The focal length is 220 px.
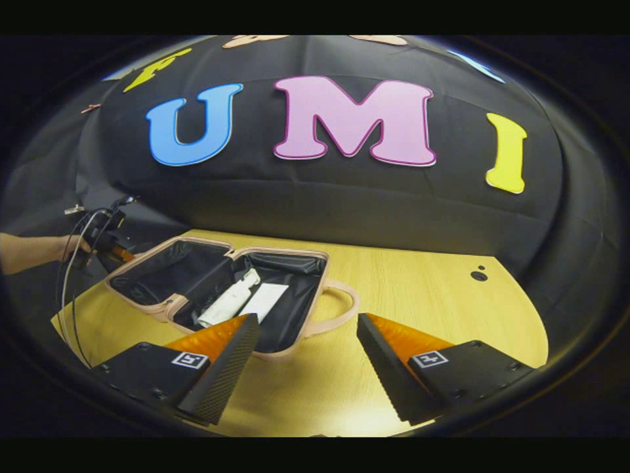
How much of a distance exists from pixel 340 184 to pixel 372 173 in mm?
82

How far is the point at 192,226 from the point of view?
2.058 feet

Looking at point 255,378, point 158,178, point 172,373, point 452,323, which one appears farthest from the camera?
point 158,178

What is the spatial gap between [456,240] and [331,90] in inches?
22.47

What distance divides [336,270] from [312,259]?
79 millimetres

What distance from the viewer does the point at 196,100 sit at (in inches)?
14.43

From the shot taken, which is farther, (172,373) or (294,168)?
(294,168)

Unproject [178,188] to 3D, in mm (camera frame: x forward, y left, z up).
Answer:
(516, 413, 171)

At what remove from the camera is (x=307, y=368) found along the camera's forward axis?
0.845ft

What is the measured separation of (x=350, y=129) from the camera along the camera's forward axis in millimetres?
395

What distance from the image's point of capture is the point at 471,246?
530mm

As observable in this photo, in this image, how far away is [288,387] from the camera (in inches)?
8.79

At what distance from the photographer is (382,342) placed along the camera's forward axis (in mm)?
100

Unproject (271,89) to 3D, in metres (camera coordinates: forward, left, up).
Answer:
(0.362, 0.096, 0.392)

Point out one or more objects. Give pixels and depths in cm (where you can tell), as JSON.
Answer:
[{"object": "wooden table", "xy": [422, 295], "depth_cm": 40.5}, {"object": "cap", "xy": [478, 276], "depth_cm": 44.9}, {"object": "pink suitcase", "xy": [278, 347]}, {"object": "white bottle", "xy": [226, 303], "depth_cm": 34.6}, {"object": "flat white pack", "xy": [263, 301], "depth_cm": 39.5}]

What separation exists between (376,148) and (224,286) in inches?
18.91

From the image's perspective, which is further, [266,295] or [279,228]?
[279,228]

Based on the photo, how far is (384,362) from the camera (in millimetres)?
87
